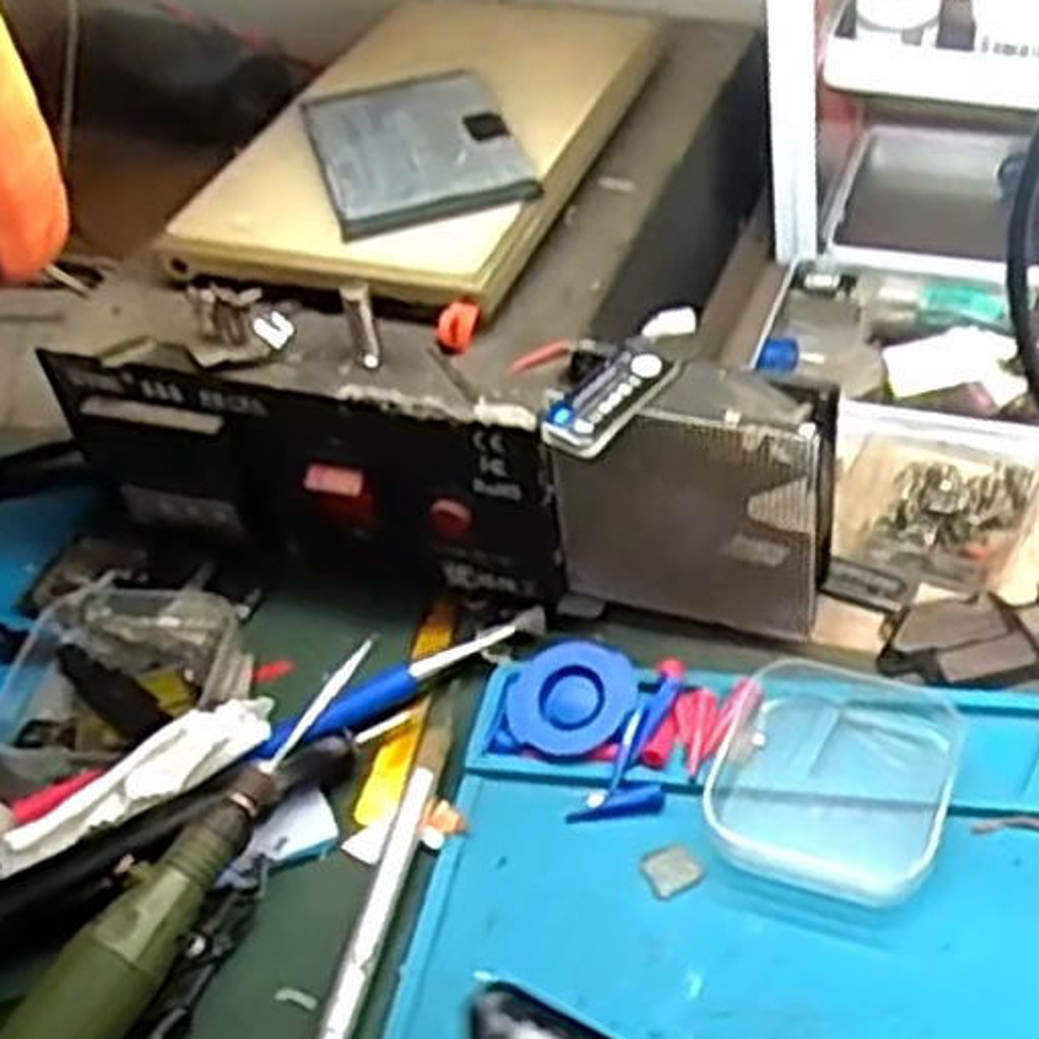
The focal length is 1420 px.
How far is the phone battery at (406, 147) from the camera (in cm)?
46.9
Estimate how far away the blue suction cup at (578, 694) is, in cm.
41.8
